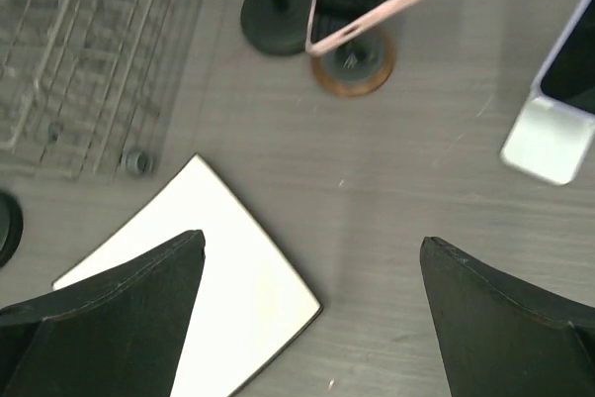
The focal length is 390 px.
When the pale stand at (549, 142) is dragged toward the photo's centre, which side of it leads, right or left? left
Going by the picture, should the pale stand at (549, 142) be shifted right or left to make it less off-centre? left
